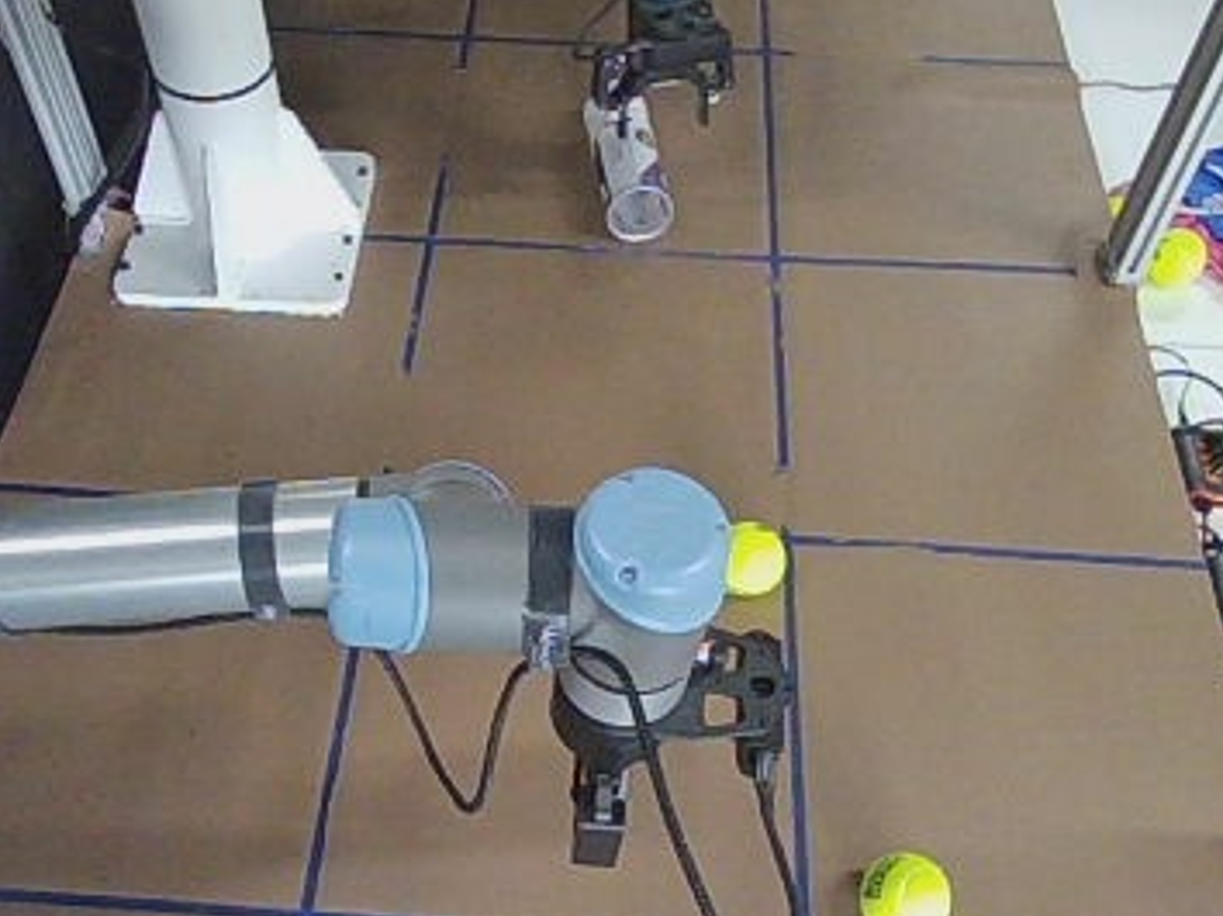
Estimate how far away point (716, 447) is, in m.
1.301
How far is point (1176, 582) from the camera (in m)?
1.206
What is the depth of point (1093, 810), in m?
1.072
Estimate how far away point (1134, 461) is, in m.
1.292
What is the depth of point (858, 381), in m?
1.357
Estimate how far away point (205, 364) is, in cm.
136.7
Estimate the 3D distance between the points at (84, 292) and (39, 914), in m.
0.720
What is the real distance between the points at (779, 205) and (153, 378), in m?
0.746
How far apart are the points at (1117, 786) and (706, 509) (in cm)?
66.9
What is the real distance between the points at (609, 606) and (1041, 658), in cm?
69.5
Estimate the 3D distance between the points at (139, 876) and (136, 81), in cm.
80.9
